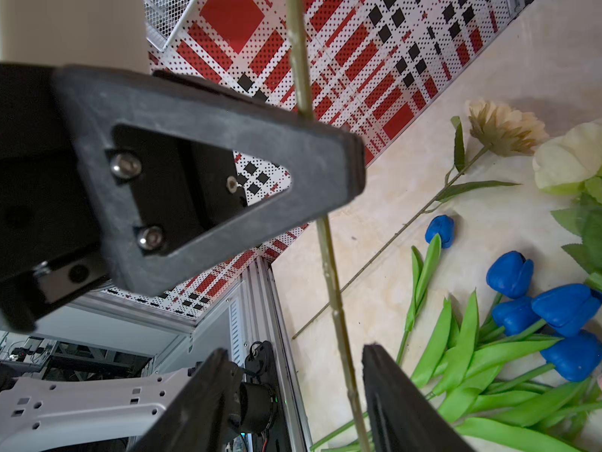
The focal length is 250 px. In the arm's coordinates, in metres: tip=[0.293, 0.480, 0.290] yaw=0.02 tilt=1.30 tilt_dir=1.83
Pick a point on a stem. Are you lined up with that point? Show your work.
Stem: at (546, 368)
Where the gripper would land if lowered straight down: (475, 433)
Gap right in the picture ≈ 0.075 m
Gap up in the picture ≈ 0.039 m
Picture right, in the arm's axes = (cos(yaw), sin(yaw)) = (cos(0.02), sin(0.02)) = (1.000, 0.020)
Picture up, in the arm's axes = (-sin(yaw), cos(yaw)) = (-0.020, 1.000)
Move = gap right · picture right + gap up · picture up = 0.075 · (1.000, 0.020) + 0.039 · (-0.020, 1.000) = (0.074, 0.041) m
New position = tip + move = (0.293, 0.480) + (0.074, 0.041) = (0.367, 0.521) m
Length of the move = √(0.074² + 0.041²) = 0.085 m
Lined up (within 0.02 m)? 0.085 ≥ 0.02, so no
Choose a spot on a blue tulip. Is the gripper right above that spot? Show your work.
Blue tulip: at (511, 270)
Where the gripper would land if lowered straight down: (475, 433)
Gap right in the picture ≈ 0.090 m
Gap up in the picture ≈ 0.117 m
Picture right, in the arm's axes = (cos(yaw), sin(yaw)) = (cos(0.02), sin(0.02)) = (1.000, 0.020)
Picture up, in the arm's axes = (-sin(yaw), cos(yaw)) = (-0.020, 1.000)
Move = gap right · picture right + gap up · picture up = 0.090 · (1.000, 0.020) + 0.117 · (-0.020, 1.000) = (0.088, 0.119) m
New position = tip + move = (0.293, 0.480) + (0.088, 0.119) = (0.381, 0.599) m
Length of the move = √(0.088² + 0.119²) = 0.148 m
Lined up (within 0.02 m)? 0.148 ≥ 0.02, so no
